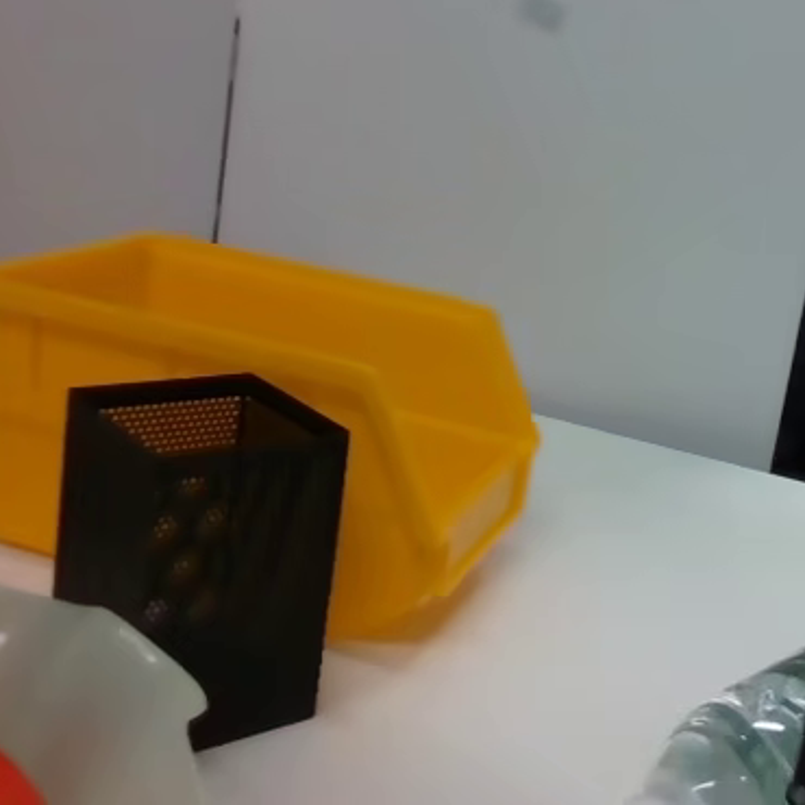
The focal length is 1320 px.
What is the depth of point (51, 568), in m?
0.554
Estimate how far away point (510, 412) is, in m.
0.625
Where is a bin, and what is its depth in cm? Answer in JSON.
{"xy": [275, 370], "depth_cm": 50.8}
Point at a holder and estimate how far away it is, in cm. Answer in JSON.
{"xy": [201, 553], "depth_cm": 43.0}
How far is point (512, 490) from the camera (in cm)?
60.9
